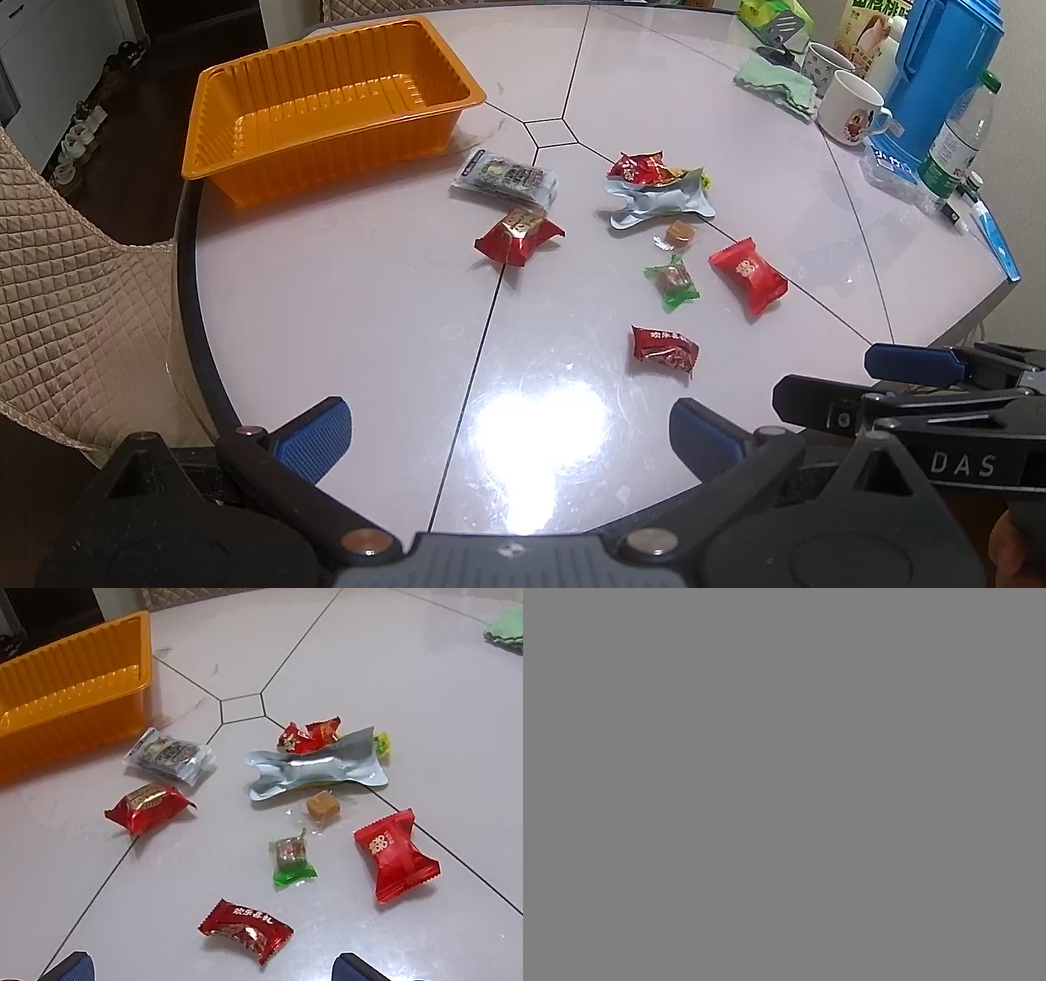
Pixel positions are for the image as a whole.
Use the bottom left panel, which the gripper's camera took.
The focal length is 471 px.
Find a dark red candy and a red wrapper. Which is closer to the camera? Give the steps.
Dark red candy: pixel (246, 929), depth ≈ 30.6 cm
Red wrapper: pixel (309, 734), depth ≈ 41.6 cm
Compare the depths: 30.6 < 41.6
Closer to the camera: dark red candy
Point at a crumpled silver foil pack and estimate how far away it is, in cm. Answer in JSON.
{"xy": [314, 774], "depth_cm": 37.4}
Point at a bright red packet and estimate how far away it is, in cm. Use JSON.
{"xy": [396, 855], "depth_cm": 29.9}
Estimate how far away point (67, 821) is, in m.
0.437
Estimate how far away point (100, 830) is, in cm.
41.9
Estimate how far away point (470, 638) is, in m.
0.499
